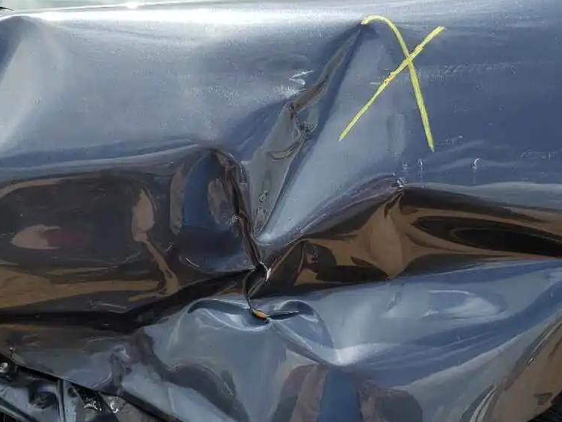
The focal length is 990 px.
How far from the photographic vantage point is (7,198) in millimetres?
1584

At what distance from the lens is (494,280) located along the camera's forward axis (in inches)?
60.6

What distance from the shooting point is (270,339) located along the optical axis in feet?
5.02

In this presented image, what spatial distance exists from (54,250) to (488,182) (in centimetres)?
70

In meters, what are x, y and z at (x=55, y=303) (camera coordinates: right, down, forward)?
(-0.37, 0.15, 1.65)

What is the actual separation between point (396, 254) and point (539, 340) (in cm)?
26

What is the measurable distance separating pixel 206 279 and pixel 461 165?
0.44 m

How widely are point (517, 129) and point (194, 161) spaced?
516 mm

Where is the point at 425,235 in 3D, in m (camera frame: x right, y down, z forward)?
(0.23, 0.04, 1.54)

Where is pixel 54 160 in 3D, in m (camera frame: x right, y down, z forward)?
(-0.35, -0.08, 1.57)

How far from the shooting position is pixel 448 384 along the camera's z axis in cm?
147

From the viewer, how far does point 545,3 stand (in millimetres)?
1683

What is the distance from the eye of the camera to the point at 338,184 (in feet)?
5.04

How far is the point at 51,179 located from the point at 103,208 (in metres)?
0.09

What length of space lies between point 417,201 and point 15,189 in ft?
2.07

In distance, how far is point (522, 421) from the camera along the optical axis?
153 cm

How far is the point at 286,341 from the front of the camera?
152cm

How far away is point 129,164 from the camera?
1.57m
